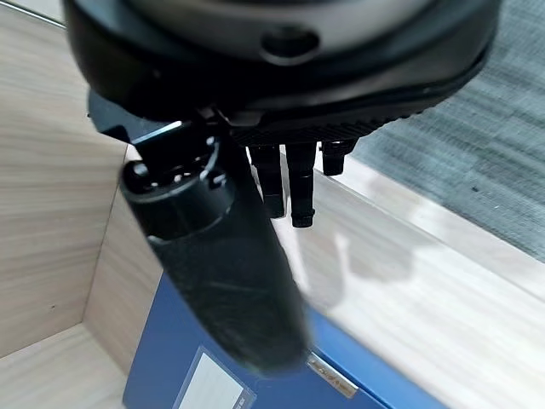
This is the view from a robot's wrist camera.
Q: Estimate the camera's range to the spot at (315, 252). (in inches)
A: Around 8.0 in.
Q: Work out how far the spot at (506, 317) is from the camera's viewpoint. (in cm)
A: Close to 15.3 cm.
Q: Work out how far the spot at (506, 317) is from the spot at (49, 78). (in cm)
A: Estimated: 36.5 cm.
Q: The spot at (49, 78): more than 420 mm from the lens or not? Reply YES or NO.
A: NO
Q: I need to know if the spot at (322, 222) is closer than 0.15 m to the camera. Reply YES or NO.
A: NO
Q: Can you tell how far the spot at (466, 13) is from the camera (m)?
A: Depth: 0.042 m.
